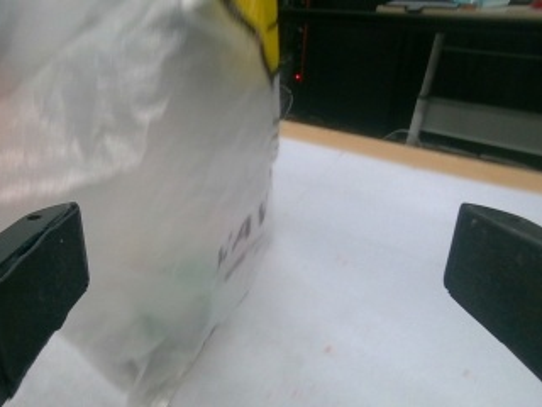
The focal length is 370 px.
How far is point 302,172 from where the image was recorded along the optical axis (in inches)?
15.21

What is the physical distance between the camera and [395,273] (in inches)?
10.70

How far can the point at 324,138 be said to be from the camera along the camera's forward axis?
51.7cm

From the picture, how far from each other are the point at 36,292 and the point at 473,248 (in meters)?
0.09

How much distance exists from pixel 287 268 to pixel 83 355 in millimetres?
144

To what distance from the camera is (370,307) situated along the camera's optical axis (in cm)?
24.6

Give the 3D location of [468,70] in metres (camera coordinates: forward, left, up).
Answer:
(1.450, -0.734, 0.499)

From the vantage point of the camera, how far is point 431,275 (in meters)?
0.27

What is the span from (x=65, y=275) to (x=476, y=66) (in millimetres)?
1656

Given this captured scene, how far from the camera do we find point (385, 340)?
0.745 feet

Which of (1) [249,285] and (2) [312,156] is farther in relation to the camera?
(2) [312,156]

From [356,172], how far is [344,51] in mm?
1596

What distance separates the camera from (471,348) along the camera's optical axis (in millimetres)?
224

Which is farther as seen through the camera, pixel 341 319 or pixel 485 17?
pixel 485 17

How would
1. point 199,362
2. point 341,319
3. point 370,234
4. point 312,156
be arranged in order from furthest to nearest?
1. point 312,156
2. point 370,234
3. point 341,319
4. point 199,362

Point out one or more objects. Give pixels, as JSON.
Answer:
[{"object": "bag", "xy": [131, 170]}]

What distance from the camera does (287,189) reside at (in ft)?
1.18

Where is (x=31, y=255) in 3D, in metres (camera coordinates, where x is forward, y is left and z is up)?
(0.065, 0.045, -0.010)
